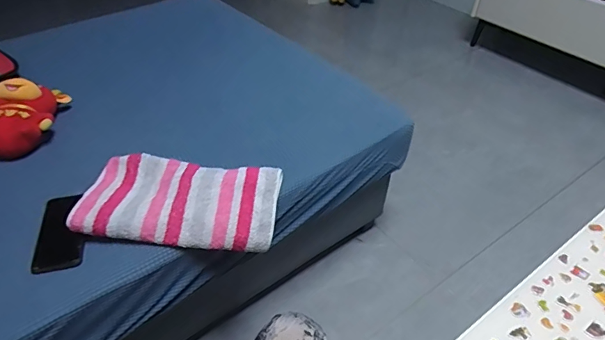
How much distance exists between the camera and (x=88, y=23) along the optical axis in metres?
1.210

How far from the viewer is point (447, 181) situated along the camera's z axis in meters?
1.479

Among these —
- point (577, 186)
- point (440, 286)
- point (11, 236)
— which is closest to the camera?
point (11, 236)

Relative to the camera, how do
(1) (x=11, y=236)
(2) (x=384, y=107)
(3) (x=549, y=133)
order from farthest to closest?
(3) (x=549, y=133) > (2) (x=384, y=107) > (1) (x=11, y=236)

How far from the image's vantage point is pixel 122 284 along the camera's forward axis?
0.657m

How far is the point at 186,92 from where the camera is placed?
125.1cm

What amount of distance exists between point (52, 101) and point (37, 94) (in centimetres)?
4.3

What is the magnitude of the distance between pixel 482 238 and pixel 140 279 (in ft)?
3.306

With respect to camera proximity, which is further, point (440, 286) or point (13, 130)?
point (440, 286)

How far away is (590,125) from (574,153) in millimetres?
228

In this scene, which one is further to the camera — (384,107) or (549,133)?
(549,133)

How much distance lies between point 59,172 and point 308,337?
0.687 meters

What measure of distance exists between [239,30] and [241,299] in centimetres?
83.3

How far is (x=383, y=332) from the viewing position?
1.048 meters

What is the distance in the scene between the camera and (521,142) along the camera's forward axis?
1666 millimetres

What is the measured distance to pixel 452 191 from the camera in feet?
4.741

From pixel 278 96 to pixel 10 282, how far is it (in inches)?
36.85

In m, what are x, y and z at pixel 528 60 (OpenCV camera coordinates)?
(1.094, -0.528, 2.097)

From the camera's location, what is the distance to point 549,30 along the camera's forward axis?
74.21 inches

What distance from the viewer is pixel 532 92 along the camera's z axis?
76.74 inches

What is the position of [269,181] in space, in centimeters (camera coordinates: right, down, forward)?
(-6.1, 2.2, 77.8)

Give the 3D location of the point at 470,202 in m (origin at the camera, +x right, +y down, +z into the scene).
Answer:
(0.552, 0.109, 1.410)

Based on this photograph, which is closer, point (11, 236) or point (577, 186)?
point (11, 236)
